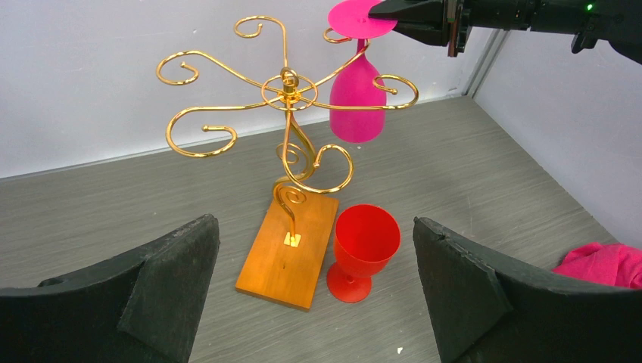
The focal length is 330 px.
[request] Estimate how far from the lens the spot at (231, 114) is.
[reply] 28.0 inches
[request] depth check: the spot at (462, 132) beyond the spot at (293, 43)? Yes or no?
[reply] yes
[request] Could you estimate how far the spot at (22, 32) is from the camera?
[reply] 18.7 inches
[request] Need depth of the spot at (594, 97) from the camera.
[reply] 25.7 inches
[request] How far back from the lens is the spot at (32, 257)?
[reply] 20.5 inches
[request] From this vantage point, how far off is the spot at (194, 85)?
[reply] 25.0 inches
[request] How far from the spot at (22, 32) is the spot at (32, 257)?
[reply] 13.6 inches
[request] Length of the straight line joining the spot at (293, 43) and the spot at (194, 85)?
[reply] 8.3 inches
